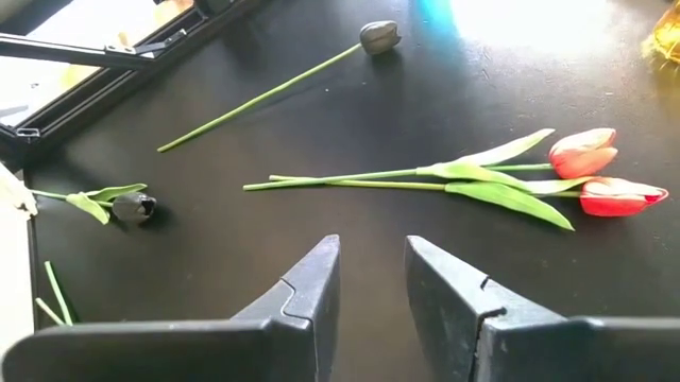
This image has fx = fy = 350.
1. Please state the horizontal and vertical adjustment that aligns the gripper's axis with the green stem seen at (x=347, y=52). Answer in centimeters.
Aligning the claw with the green stem seen at (x=347, y=52) in the tool frame takes 1.0 centimeters to the left and 6.7 centimeters up.
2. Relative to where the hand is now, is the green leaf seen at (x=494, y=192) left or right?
Hmm, right.
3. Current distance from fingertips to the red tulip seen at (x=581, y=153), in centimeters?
23.9 centimeters, roughly.
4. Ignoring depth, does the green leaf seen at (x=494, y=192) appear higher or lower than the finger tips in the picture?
The green leaf seen at (x=494, y=192) is higher in the picture.
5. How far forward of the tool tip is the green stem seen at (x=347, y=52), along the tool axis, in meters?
Estimated 0.371 meters.
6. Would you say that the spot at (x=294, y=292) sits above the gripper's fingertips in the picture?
No.
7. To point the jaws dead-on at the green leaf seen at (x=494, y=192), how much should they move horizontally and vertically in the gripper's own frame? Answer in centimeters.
It's 11.3 centimeters to the right and 4.7 centimeters down.
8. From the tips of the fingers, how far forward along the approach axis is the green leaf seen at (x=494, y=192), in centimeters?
17.5 centimeters along the approach axis.
